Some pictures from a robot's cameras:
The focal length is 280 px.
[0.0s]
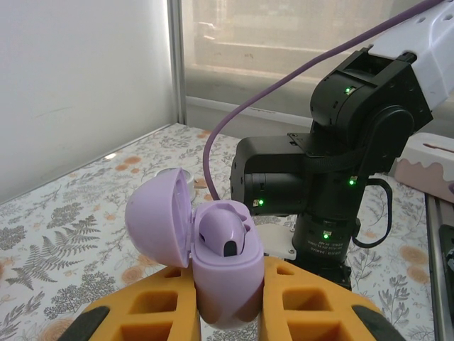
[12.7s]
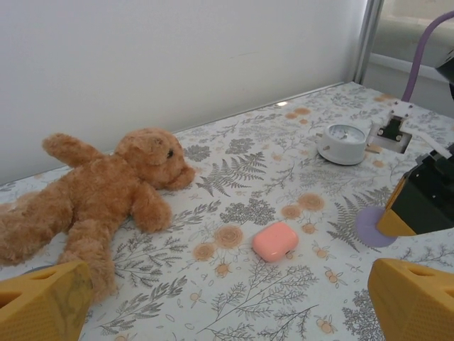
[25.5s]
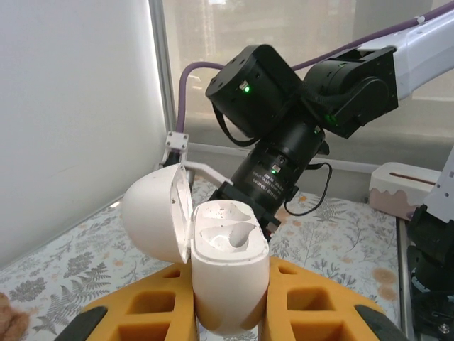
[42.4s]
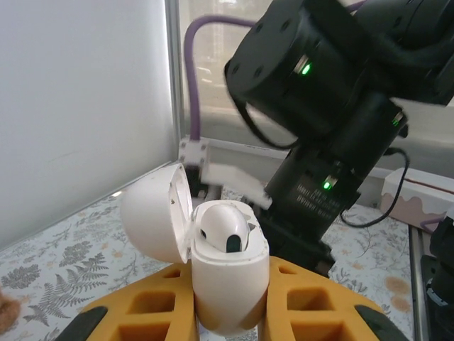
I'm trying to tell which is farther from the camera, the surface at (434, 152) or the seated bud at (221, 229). surface at (434, 152)
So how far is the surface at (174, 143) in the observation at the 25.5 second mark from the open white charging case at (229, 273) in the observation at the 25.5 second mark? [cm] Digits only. 20.5
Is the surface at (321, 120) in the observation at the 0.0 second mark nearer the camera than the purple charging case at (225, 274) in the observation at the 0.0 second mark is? no
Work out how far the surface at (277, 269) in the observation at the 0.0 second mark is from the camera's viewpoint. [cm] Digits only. 8.0
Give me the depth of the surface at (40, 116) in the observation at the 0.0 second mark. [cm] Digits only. 61.2
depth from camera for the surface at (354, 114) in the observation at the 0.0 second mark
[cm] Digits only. 20.9
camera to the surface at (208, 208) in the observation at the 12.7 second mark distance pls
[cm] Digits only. 44.8
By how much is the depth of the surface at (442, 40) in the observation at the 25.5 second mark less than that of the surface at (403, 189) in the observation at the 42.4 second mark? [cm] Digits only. 35.7
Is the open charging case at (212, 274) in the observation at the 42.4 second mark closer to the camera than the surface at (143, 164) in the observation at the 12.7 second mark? yes
